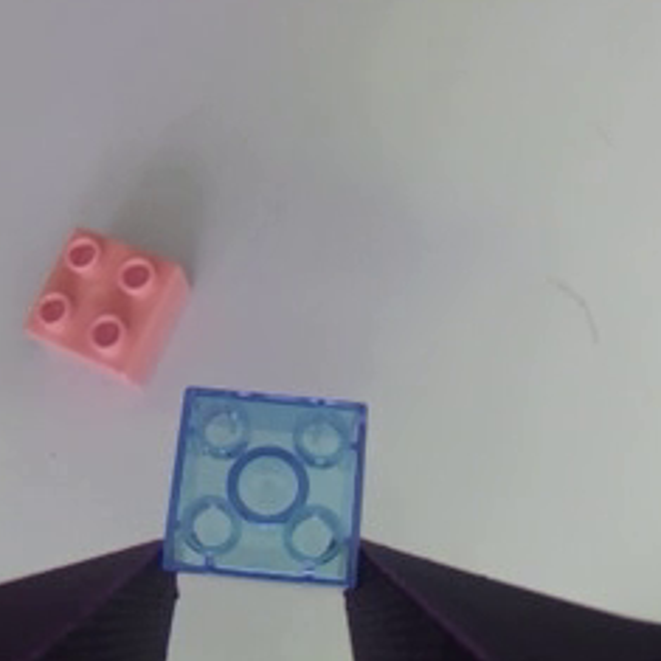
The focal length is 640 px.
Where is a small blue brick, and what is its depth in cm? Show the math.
Location: (271, 485)
Edge pixels: (173, 478), (360, 495)
Apparent size = sqrt((360 - 173)^2 + (495 - 478)^2) = 188 px
Real size ≈ 3.0 cm
Distance from the camera = focal length * real size / apparent size = 640 * 3.0 / 188 = 10.2 cm
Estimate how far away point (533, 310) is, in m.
0.168
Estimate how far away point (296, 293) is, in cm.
17.2
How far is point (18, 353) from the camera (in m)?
0.173
